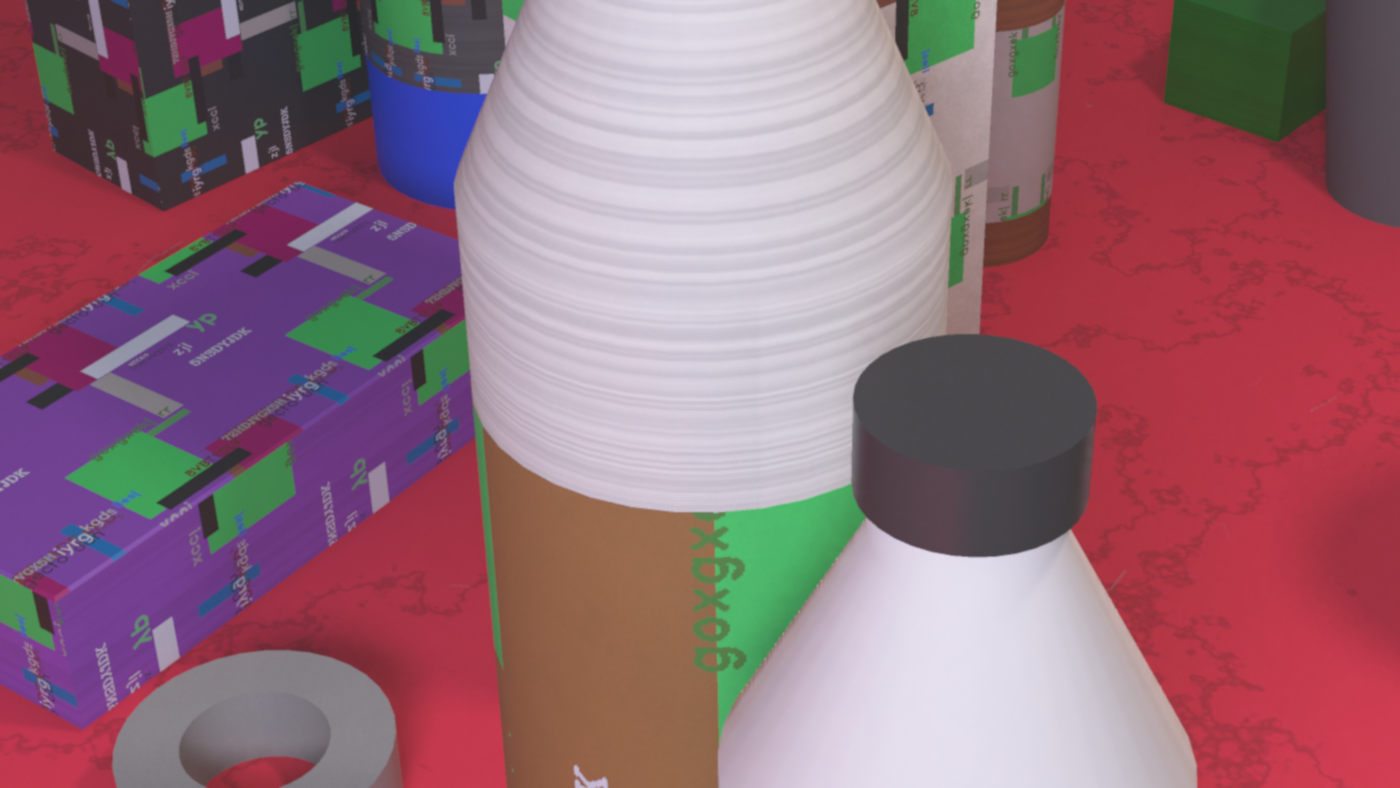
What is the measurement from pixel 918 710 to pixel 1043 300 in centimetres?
39.6

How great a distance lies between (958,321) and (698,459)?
6.98 inches

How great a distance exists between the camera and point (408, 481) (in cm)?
61.6

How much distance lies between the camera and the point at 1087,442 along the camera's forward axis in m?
0.292

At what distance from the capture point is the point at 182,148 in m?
0.733

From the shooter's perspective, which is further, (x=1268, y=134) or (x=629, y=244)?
(x=1268, y=134)

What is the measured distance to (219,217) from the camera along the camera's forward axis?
73.5cm

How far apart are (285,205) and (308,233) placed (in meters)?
0.018

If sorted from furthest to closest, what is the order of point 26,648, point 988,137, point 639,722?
point 26,648, point 988,137, point 639,722

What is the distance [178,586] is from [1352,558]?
0.919ft

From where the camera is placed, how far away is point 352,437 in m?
0.590

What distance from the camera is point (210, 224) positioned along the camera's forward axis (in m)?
0.732

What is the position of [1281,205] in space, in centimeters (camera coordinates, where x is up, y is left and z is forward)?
(5.7, -17.6, 72.8)

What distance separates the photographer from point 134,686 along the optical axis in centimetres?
55.2

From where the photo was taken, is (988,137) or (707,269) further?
(988,137)

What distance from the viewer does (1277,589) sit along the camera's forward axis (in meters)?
0.576

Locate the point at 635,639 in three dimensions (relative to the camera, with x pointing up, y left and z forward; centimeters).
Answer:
(-3.8, 1.0, 37.3)
